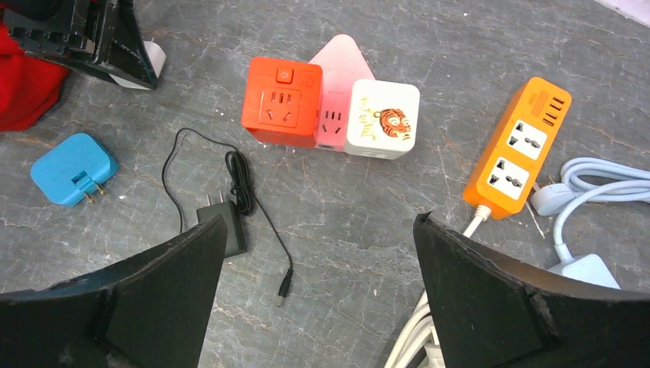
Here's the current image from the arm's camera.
If I tell someone standing where the camera is to look right of the white tiger cube near x=385, y=106 to find the red cube socket, is that correct advice?
Answer:
no
Would a right-to-left scan of this photo reach the white tiger cube near x=385, y=106 before the red cube socket?
Answer:
yes
